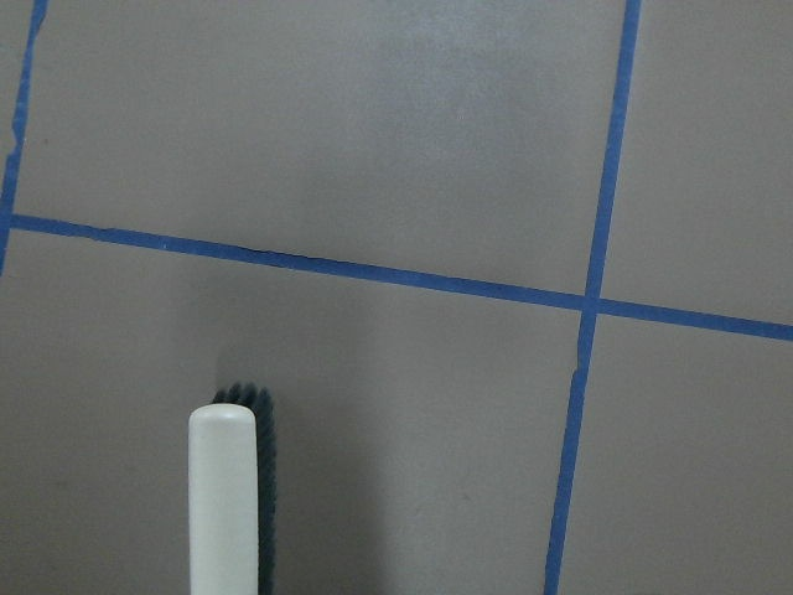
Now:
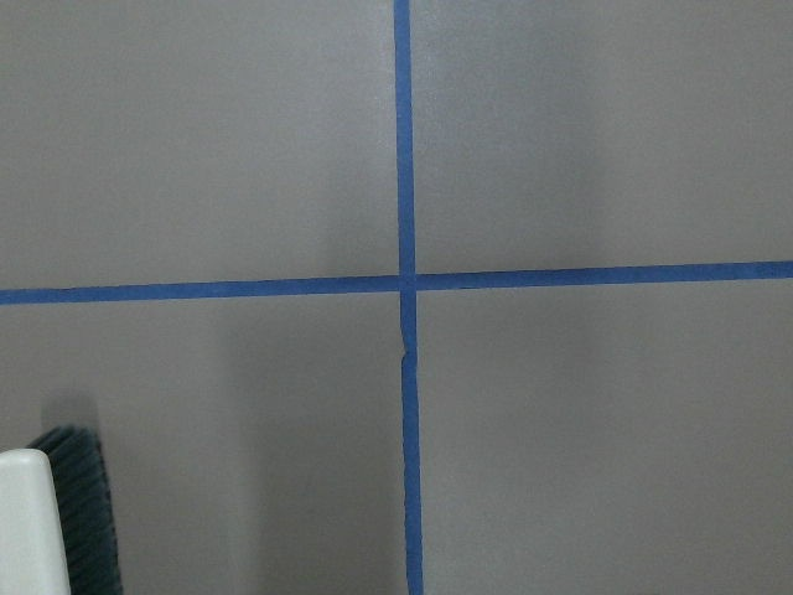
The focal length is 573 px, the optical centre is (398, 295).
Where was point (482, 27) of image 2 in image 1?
[700, 78]
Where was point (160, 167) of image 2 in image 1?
[369, 150]
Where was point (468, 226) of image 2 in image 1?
[656, 262]
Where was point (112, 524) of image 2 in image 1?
[272, 482]
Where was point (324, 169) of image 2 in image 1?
[529, 182]
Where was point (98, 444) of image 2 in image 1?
[272, 404]
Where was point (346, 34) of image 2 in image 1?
[571, 56]
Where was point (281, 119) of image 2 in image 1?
[496, 127]
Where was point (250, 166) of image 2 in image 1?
[458, 166]
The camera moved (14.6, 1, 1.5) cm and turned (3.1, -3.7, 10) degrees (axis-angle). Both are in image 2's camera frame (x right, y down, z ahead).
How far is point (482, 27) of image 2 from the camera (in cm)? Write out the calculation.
Same point in image 1: (700, 78)
Lens distortion: small
Without the rotation = (700, 78) rotated by (-3.1, 3.7, -10) degrees = (701, 53)
Disparity in x = 701 − 482 = 219 px
Pixels from centre = 701 − 398 = 303 px
Depth = (focal length × move right − pixels from centre × move ahead) / disparity = (573 × 14.6 − 303 × 1.5) / 219 = (8365.8 − 454.5) / 219 = 7911.3 / 219 = 36.1 cm
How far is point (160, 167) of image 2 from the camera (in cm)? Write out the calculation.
Same point in image 1: (369, 150)
Lens distortion: small
Without the rotation = (369, 150) rotated by (-3.1, 3.7, -10) degrees = (384, 187)
Disparity in x = 384 − 160 = 224 px
Pixels from centre = 384 − 398 = -14 px
Depth = (focal length × move right − pixels from centre × move ahead) / disparity = (573 × 14.6 − (-14) × 1.5) / 224 = (8365.8 − (-21)) / 224 = 8386.8 / 224 = 37.4 cm
